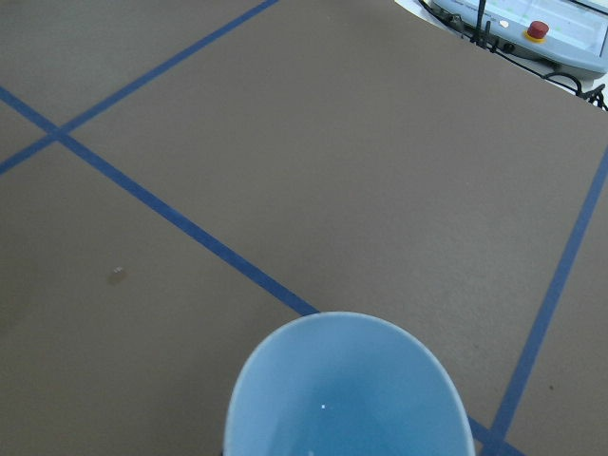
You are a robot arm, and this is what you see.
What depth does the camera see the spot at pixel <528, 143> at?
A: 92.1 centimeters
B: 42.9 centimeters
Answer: B
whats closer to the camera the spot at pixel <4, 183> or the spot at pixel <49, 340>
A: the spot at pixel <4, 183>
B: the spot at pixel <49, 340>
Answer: B
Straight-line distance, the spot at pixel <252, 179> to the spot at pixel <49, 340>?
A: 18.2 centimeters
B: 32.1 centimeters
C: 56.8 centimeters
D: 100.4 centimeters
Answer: A
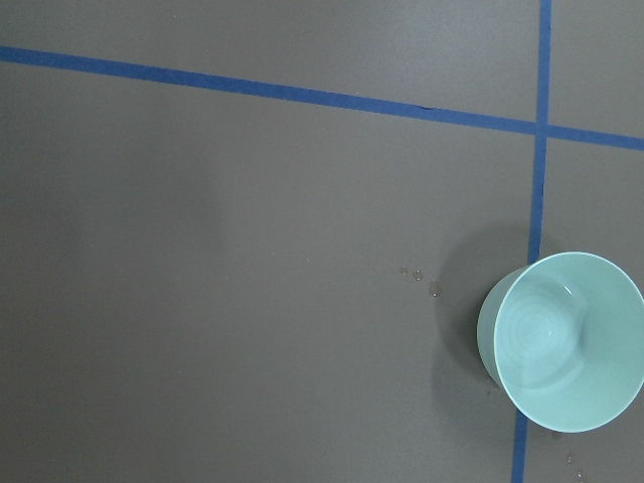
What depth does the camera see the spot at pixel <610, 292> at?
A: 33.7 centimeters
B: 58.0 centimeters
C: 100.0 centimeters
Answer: A
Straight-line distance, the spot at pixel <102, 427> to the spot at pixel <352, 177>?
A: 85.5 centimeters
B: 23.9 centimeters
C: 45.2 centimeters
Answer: B
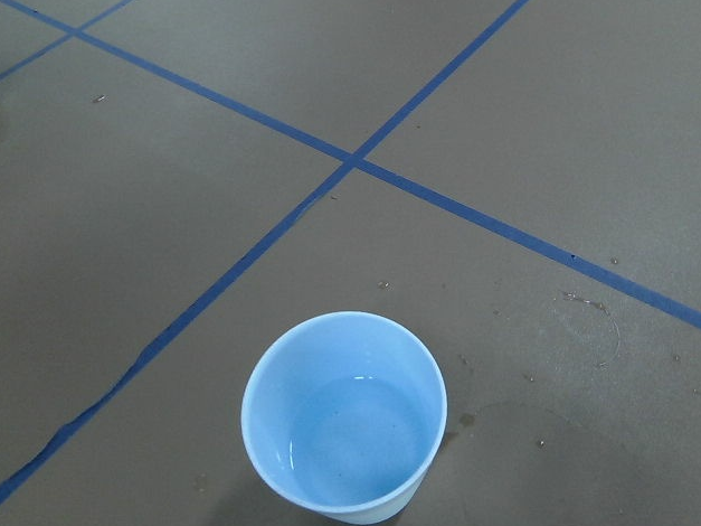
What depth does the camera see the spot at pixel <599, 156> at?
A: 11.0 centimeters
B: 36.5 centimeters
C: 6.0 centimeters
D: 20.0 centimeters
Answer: B
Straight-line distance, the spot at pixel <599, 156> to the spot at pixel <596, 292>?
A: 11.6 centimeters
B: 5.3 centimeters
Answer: A
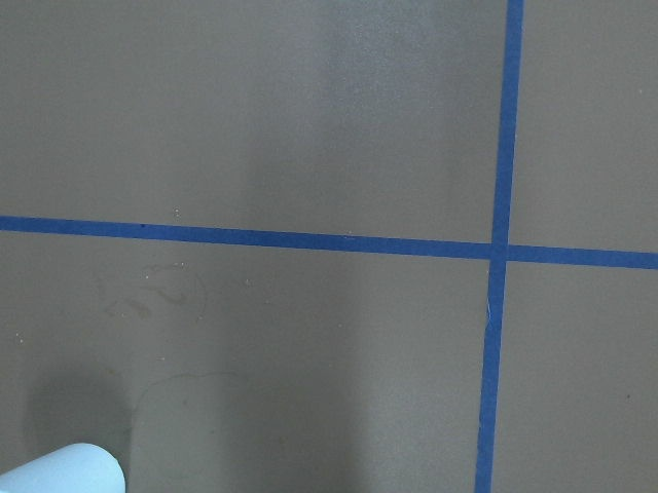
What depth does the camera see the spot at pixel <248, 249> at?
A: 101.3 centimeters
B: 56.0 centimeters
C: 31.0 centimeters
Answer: C
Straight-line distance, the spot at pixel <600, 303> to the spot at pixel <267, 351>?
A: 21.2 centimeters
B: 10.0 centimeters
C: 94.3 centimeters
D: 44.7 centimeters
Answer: A
